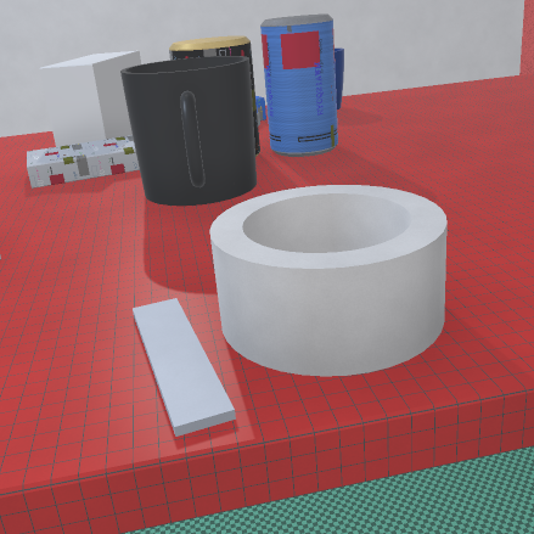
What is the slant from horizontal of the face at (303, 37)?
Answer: 90 degrees
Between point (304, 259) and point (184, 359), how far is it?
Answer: 7 cm
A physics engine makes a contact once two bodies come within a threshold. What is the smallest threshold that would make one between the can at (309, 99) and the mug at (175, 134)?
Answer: 6 cm
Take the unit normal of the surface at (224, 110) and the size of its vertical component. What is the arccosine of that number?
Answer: 88 degrees
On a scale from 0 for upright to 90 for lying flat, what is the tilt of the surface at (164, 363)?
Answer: 90 degrees
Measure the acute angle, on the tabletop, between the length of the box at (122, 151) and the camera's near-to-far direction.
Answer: 72 degrees
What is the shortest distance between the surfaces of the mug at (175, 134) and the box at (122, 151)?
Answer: 4 cm
